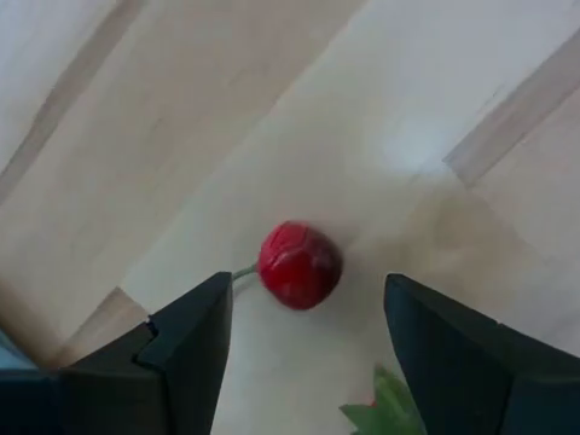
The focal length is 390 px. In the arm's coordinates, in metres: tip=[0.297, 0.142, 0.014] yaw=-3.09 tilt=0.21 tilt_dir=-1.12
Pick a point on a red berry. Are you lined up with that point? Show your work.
Red berry: pixel (297, 265)
Going straight down, the gripper lands at: (310, 289)
Offset right in the image ~ -0.004 m
Offset up in the image ~ 0.009 m
Image right, in the arm's axes = (cos(yaw), sin(yaw)) = (cos(-3.09), sin(-3.09)) = (-0.999, -0.052)
Image up, in the arm's axes = (-sin(yaw), cos(yaw)) = (0.052, -0.999)
Move = offset right * image right + offset up * image up = -0.004 * (-0.999, -0.052) + 0.009 * (0.052, -0.999) = (0.004, -0.009) m
Target = tip + move = (0.297, 0.142) + (0.004, -0.009) = (0.301, 0.133) m
Length of the move = sqrt(0.004**2 + (-0.009)**2) = 0.010 m
Lined up (within 0.02 m)? 0.010 < 0.02, so yes
